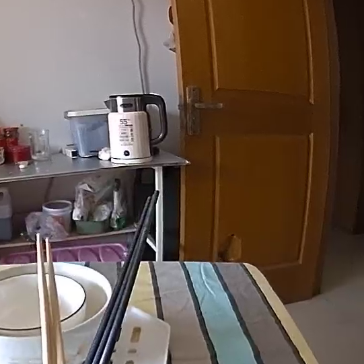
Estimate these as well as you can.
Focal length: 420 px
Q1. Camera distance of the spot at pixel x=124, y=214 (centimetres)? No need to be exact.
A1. Approx. 179 cm

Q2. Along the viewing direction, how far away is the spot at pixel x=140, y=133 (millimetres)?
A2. Approx. 1419 mm

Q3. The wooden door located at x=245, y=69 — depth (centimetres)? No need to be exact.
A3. Approx. 163 cm

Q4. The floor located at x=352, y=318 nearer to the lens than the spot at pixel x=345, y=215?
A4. Yes

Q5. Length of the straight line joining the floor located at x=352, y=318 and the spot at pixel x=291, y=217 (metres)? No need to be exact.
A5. Approx. 0.61 m

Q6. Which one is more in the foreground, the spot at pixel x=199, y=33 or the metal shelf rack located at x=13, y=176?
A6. The metal shelf rack located at x=13, y=176

